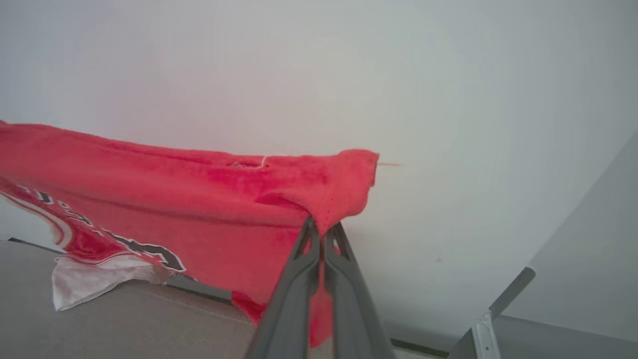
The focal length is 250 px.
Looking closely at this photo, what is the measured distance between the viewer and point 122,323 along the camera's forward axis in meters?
0.205

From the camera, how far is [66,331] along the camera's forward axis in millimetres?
198

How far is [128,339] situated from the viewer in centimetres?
19.3

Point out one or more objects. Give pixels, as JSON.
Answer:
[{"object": "pale wall", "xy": [473, 99]}, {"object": "white sleeve", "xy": [89, 281]}, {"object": "garment", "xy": [199, 199]}]

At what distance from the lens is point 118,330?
0.655 feet
